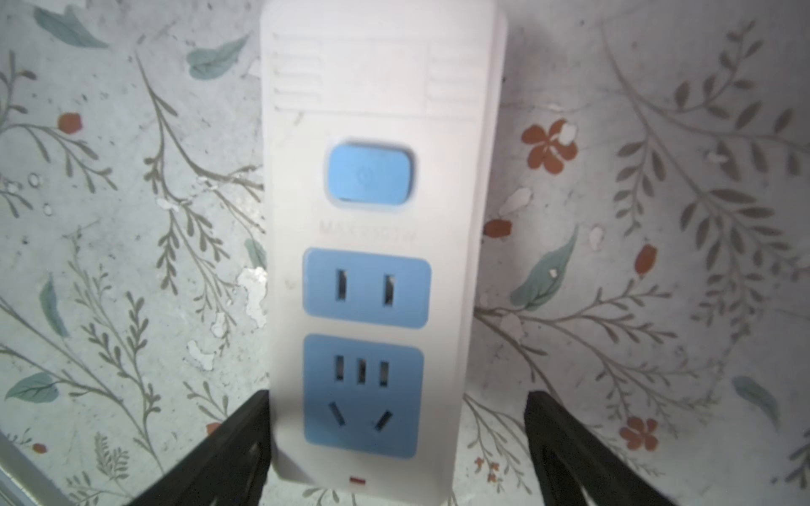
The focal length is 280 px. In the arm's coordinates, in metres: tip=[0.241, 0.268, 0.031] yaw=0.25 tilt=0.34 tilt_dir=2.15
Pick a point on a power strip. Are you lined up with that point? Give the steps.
Power strip: pixel (376, 262)
Where the gripper would land: (403, 409)
Gap right in the picture ~ -0.005 m
Gap up in the picture ~ 0.051 m
Picture right, in the arm's axes = (cos(yaw), sin(yaw)) = (cos(0.25), sin(0.25)) = (0.969, 0.247)
Picture up, in the arm's axes = (-sin(yaw), cos(yaw)) = (-0.247, 0.969)
Move = gap right * picture right + gap up * picture up = -0.005 * (0.969, 0.247) + 0.051 * (-0.247, 0.969) = (-0.017, 0.048) m
Goal = tip + move = (0.241, 0.268) + (-0.017, 0.048) = (0.224, 0.316) m
Length of the move = sqrt((-0.017)**2 + 0.048**2) = 0.051 m
Lined up (within 0.02 m)? 0.051 >= 0.02, so no
